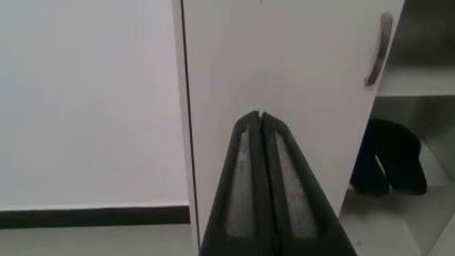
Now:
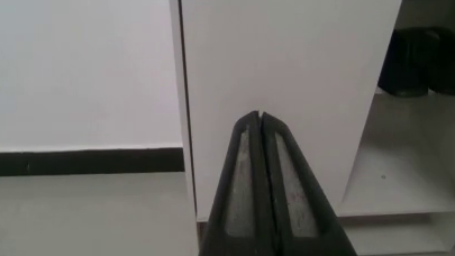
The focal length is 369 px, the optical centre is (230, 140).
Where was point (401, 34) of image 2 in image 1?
[374, 127]
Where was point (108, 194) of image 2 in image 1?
[124, 245]
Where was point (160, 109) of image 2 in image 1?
[170, 176]
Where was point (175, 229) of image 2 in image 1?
out of view
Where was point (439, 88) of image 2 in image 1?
[399, 188]
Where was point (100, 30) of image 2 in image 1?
[122, 120]
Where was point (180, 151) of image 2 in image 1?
[187, 208]
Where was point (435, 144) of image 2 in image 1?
[404, 210]
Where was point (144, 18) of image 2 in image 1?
[159, 111]
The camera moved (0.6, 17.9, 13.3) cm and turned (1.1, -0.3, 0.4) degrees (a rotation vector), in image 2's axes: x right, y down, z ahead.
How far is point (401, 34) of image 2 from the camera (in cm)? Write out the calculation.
In image 1: (374, 127)
Lens distortion: small
With the camera's turn undone = (374, 127) rotated by (-1.1, 0.3, -0.4) degrees = (376, 133)
Shift in y = 133 - 34 = 99 px
Pixels from centre = 133 - 140 = -7 px
Depth = (focal length * move down - pixels from centre * move ahead) / shift = (369 * 17.9 - (-7) * 13.3) / 99 = (6605.1 - (-93.1)) / 99 = 6698.2 / 99 = 67.7 cm
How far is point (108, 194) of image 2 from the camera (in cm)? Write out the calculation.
In image 1: (124, 245)
Lens distortion: small
With the camera's turn undone = (124, 245) rotated by (-1.1, 0.3, -0.4) degrees = (126, 253)
Shift in y = 253 - 194 = 59 px
Pixels from centre = 253 - 140 = 113 px
Depth = (focal length * move down - pixels from centre * move ahead) / shift = (369 * 17.9 - 113 * 13.3) / 59 = (6605.1 - 1502.9) / 59 = 5102.2 / 59 = 86.5 cm
